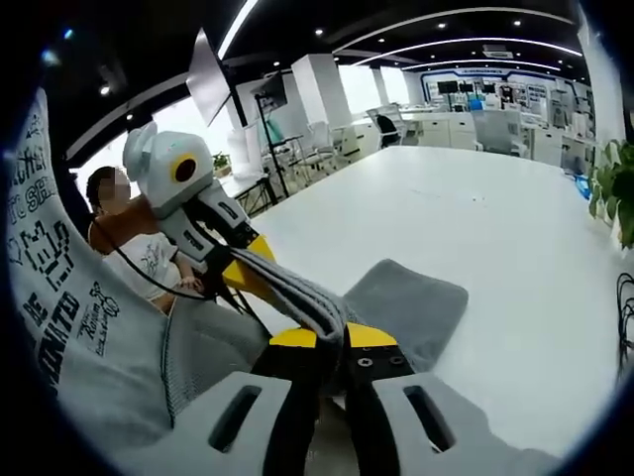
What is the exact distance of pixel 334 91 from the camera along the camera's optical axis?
4.020 metres

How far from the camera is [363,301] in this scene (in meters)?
0.326

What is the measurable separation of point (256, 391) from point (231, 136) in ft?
3.851

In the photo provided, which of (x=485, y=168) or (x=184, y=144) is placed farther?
(x=485, y=168)

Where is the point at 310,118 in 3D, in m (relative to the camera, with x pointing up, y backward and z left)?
(2.651, -4.367, 0.379)

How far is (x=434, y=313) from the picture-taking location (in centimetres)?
26.6

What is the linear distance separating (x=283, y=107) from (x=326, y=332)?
5.152 metres

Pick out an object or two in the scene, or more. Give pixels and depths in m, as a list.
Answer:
- towel (411, 302): 0.295 m

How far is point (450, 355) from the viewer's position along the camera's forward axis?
21.4 cm

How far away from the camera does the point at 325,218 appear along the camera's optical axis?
646 mm

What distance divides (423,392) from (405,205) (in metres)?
0.582

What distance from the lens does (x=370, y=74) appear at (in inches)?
191.87

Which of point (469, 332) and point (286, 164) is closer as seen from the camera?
point (469, 332)

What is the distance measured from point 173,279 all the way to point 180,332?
2.132 ft

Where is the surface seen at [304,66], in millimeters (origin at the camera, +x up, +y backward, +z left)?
(3700, -3594, 497)

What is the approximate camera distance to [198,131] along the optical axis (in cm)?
349.2

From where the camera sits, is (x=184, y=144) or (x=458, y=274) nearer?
(x=184, y=144)

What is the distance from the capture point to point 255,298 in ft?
1.390
